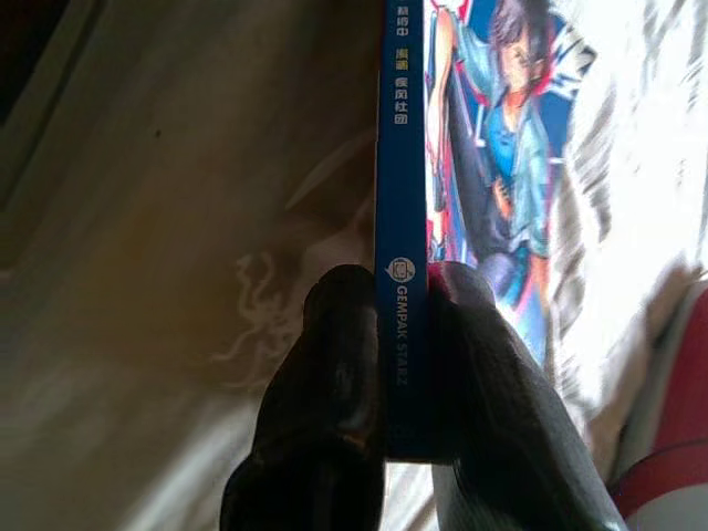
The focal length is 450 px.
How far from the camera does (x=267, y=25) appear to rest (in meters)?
0.12

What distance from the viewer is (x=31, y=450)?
114 mm

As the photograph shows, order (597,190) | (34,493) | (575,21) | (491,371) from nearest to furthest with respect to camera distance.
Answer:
(491,371), (34,493), (575,21), (597,190)

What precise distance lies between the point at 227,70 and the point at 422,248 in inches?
3.04

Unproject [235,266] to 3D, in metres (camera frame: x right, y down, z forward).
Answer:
(-0.032, 0.001, 0.125)

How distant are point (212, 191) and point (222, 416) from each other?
0.205 feet

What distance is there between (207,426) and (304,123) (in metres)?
0.09

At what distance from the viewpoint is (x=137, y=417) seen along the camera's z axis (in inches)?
4.66

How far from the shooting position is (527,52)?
0.609 feet

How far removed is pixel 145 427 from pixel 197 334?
1.08 inches

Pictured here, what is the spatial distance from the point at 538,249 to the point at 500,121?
2.92 inches

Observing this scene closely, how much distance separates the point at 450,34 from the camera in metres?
0.14

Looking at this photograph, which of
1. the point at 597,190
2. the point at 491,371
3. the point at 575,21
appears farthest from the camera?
the point at 597,190

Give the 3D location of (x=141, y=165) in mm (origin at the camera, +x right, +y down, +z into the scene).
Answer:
(-56, -27, 121)

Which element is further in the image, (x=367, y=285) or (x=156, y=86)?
(x=156, y=86)

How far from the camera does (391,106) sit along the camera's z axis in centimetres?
10.2

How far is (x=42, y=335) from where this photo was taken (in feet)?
0.38

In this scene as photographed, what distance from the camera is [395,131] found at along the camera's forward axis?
99 millimetres

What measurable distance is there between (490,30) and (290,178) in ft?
0.31

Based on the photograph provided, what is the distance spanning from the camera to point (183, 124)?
0.396ft

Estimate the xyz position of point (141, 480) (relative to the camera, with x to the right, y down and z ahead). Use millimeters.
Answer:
(-55, 58, 119)

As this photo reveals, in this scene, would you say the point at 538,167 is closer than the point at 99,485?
No

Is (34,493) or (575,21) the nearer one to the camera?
(34,493)
